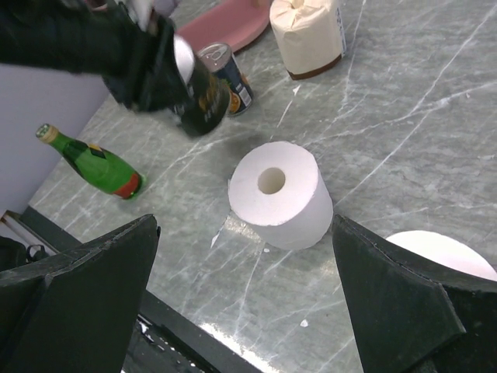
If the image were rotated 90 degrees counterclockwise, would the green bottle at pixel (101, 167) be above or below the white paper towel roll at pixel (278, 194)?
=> below
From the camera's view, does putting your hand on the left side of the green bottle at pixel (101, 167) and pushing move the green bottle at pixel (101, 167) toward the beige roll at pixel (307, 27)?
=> yes
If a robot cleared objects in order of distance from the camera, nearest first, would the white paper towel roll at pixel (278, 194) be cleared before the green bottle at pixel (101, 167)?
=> yes
